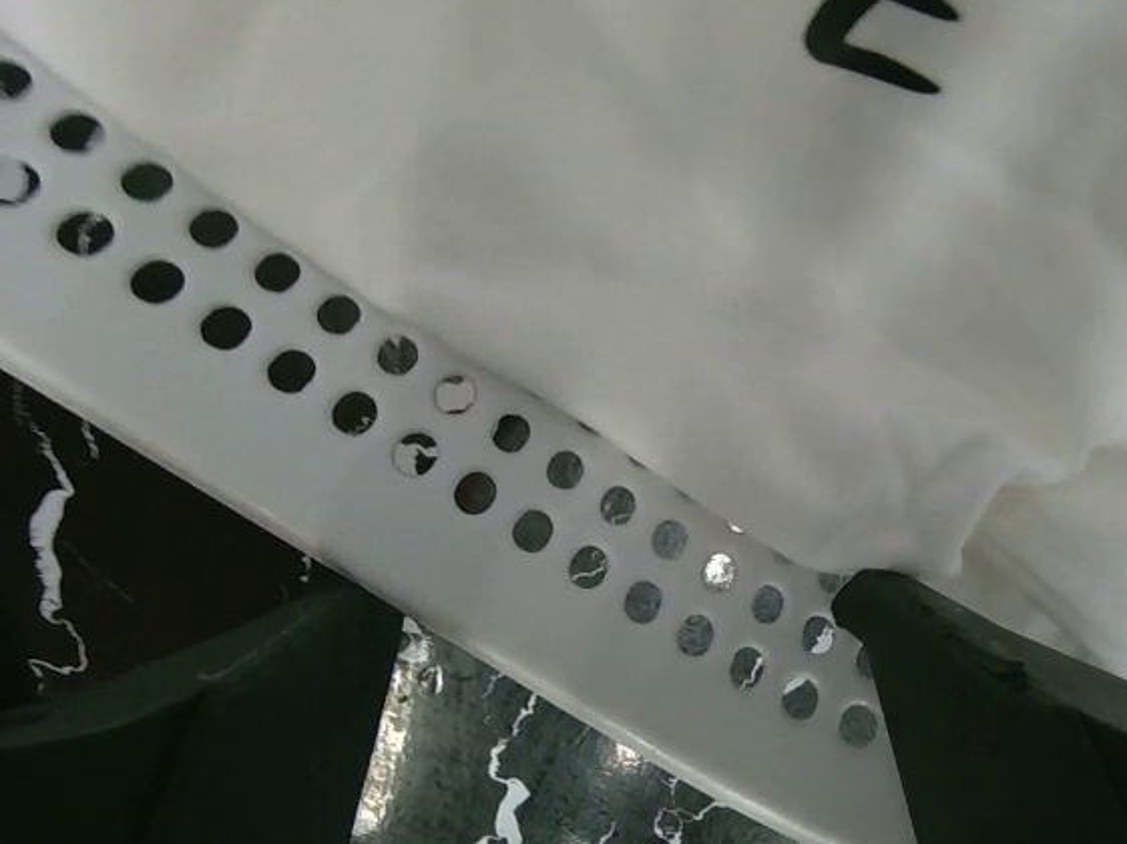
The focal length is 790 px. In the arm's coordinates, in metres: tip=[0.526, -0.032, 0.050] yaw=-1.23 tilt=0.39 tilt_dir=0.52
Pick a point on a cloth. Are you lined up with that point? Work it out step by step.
Cloth: at (913, 324)
Going straight down, the gripper lands at: (635, 579)
Gap right in the picture ≈ 0.045 m
Gap up in the picture ≈ 0.050 m
Picture right, in the arm's axes = (cos(yaw), sin(yaw)) = (cos(-1.23), sin(-1.23)) = (0.334, -0.942)
Picture up, in the arm's axes = (-sin(yaw), cos(yaw)) = (0.942, 0.334)
Move = gap right × picture right + gap up × picture up = 0.045 × (0.334, -0.942) + 0.050 × (0.942, 0.334) = (0.062, -0.026) m
New position = tip + move = (0.526, -0.032) + (0.062, -0.026) = (0.588, -0.058) m
Distance to move = √(0.062² + (-0.026)²) = 0.067 m
Lined up (within 0.02 m)? 0.067 ≥ 0.02, so no
